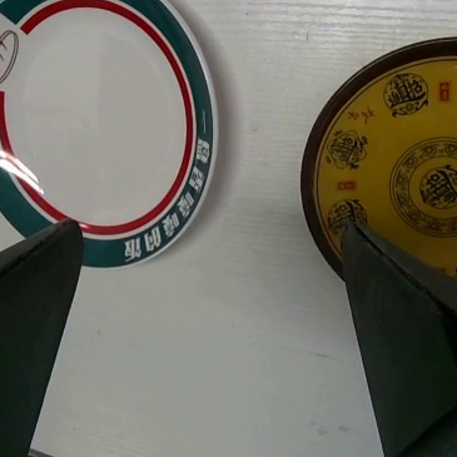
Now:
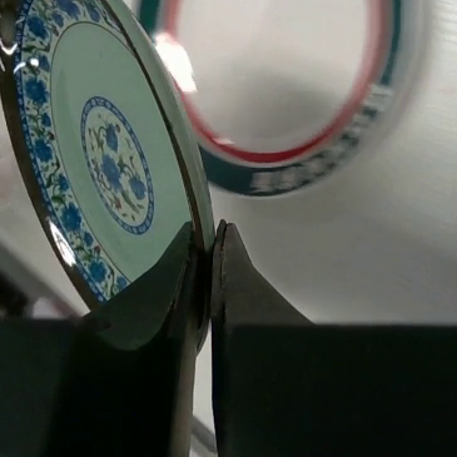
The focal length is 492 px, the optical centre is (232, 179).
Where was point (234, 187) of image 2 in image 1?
[108, 262]
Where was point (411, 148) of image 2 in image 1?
[243, 183]
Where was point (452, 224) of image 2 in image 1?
[295, 235]
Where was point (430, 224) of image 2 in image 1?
[279, 241]
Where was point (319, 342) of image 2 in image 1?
on the gripper
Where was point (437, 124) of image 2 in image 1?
[257, 158]
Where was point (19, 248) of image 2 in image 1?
out of view
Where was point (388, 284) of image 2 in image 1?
[265, 301]
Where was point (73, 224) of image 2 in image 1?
out of view
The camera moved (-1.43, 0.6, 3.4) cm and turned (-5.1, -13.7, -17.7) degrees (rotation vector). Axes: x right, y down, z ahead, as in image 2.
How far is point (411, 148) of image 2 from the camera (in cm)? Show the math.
In image 1: (243, 183)
Lens distortion: small
Without the rotation = (243, 183) rotated by (5.1, 13.7, 17.7) degrees = (367, 161)
Parallax in x = 367 - 411 = -44 px
Pixels from centre = 367 - 232 = 135 px
Depth = (focal length · move right - pixels from centre · move ahead) / parallax = (492 · (-1.43) - 135 · 3.4) / (-44) = (-703.56 - 459) / (-44) = -1162.56 / (-44) = 26.4 cm
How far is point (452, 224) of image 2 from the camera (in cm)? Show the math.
In image 1: (295, 235)
Lens distortion: small
Without the rotation = (295, 235) rotated by (5.1, 13.7, 17.7) degrees = (403, 229)
Parallax in x = 403 - 452 = -49 px
Pixels from centre = 403 - 232 = 171 px
Depth = (focal length · move right - pixels from centre · move ahead) / parallax = (492 · (-1.43) - 171 · 3.4) / (-49) = (-703.56 - 581.4) / (-49) = -1284.96 / (-49) = 26.2 cm
